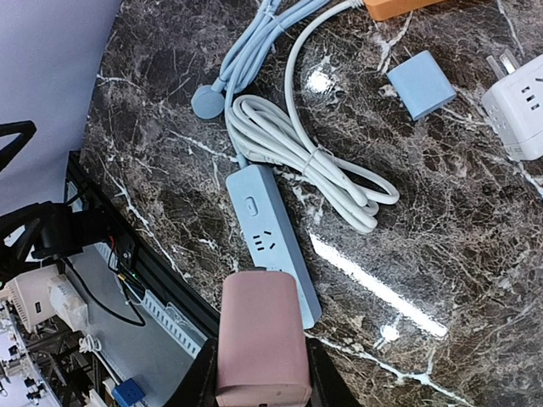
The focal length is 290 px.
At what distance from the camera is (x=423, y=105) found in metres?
0.190

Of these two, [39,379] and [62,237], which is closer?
[62,237]

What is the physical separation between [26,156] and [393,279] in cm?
68.1

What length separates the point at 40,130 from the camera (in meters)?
0.461

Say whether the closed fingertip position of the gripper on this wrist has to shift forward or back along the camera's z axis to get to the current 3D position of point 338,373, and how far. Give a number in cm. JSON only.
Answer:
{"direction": "back", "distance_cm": 2.4}

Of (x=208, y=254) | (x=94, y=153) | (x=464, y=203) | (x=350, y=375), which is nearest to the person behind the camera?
(x=464, y=203)

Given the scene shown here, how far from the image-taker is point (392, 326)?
25.4cm

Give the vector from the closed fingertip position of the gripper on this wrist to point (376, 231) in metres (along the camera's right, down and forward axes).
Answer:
(0.102, -0.028, 0.158)

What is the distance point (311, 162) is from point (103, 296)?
0.565m

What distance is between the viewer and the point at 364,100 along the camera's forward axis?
0.238 metres

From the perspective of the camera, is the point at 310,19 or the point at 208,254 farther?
the point at 208,254

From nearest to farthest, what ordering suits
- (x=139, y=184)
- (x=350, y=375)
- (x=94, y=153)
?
(x=350, y=375)
(x=139, y=184)
(x=94, y=153)

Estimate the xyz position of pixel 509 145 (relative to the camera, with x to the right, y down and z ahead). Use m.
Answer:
(0.184, -0.044, 0.161)

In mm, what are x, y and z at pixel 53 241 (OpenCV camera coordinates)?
(-318, 56, 358)

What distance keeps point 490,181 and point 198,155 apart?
1.031 feet

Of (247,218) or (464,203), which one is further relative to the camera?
(247,218)

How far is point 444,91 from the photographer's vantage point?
0.179 metres

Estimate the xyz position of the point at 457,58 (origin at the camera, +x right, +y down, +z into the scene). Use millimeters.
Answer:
(164, -124, 187)

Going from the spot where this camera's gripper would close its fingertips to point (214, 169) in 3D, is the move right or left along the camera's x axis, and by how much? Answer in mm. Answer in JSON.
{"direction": "left", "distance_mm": 58}

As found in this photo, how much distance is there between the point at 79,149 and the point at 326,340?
62.2 centimetres

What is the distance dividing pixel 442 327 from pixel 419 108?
20.2 centimetres

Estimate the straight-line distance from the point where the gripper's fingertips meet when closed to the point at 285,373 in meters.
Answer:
0.025

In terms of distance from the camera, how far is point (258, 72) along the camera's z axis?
0.286 meters

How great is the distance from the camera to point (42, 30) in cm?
34.5

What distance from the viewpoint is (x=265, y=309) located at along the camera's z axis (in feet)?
0.282

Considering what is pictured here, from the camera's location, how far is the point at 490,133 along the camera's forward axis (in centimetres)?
18.4

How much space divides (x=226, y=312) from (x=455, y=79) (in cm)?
24.5
